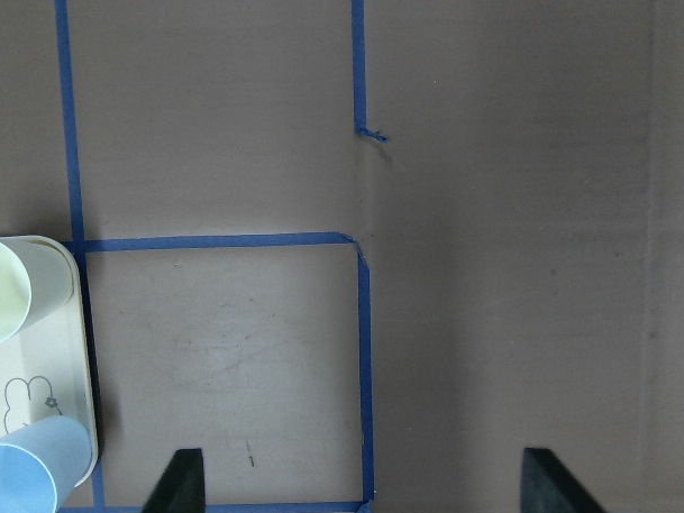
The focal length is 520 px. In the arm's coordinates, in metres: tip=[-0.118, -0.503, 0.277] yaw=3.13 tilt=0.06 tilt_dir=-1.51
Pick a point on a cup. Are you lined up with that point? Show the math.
Cup: at (28, 281)
Going straight down, the gripper lands at: (346, 319)
Error right in the image ~ -0.229 m
Error up in the image ~ 0.043 m
Image right, in the arm's axes = (cos(yaw), sin(yaw)) = (cos(3.13), sin(3.13)) = (-1.000, 0.012)
Image up, in the arm's axes = (-sin(yaw), cos(yaw)) = (-0.012, -1.000)
Move = error right * image right + error up * image up = -0.229 * (-1.000, 0.012) + 0.043 * (-0.012, -1.000) = (0.228, -0.046) m
Goal = tip + move = (-0.118, -0.503) + (0.228, -0.046) = (0.110, -0.549) m
Length of the move = sqrt(0.228**2 + (-0.046)**2) = 0.233 m
Lined up (within 0.02 m)? 0.233 >= 0.02, so no
